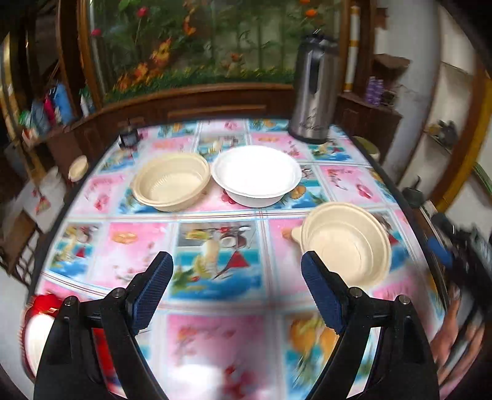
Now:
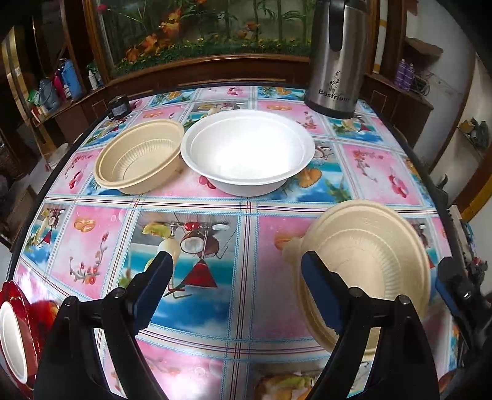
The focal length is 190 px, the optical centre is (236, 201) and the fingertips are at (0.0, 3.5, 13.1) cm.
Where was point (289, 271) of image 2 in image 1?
[294, 251]
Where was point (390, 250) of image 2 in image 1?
[360, 233]
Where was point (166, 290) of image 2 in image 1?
[215, 274]
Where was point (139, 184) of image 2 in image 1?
[180, 203]
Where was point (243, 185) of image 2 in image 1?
[259, 198]
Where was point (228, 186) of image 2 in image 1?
[248, 200]
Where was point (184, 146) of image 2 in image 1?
[214, 175]
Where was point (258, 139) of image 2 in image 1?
[260, 167]
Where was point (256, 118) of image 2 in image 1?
[259, 151]
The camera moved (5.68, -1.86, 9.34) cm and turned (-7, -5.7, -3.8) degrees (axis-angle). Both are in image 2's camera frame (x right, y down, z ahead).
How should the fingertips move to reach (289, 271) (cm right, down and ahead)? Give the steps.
In image 1: (294, 251)
Lens distortion: small
Corrected for the turn = (294, 251) rotated by (7, 5.7, 3.8) degrees = (311, 232)
Parallax in y = 232 - 271 = -39 px
Pixels from centre = 232 - 201 = 31 px
Depth = (focal length · move down - pixels from centre · move ahead) / parallax = (190 · (-1.86) - 31 · 9.34) / (-39) = (-353.4 - 289.54) / (-39) = -642.94 / (-39) = 16.5 cm
Right of the camera ≈ 5.0 cm
Down from the camera ≈ 6.5 cm
Offset = (right, down, depth) - fingertips = (5.0, 6.5, 16.5) - (0.0, 3.5, 13.1) = (5.0, 3.0, 3.4) cm
Between the fingers? no
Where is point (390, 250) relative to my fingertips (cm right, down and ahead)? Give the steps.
In image 1: (360, 233)
Lens distortion: too large to triangulate
Depth ≈ 14.7 cm
Right of the camera ≈ 16.4 cm
Down from the camera ≈ 5.2 cm
Offset = (right, down, depth) - fingertips = (16.4, 5.2, 14.7) - (0.0, 3.5, 13.1) = (16.4, 1.7, 1.6) cm
Between the fingers? no
